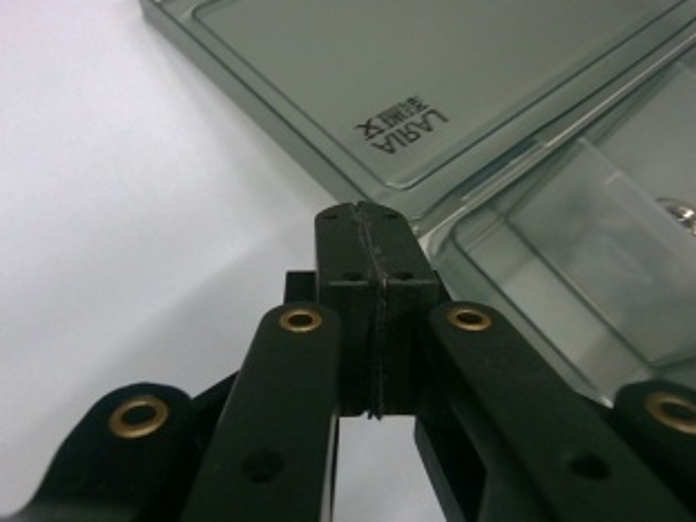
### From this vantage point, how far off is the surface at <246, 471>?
~51 mm

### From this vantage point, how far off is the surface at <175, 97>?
~160 mm

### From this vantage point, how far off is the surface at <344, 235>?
~101 mm

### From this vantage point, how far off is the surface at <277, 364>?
~67 mm

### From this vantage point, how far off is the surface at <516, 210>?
~154 mm

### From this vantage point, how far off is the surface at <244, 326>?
~133 mm

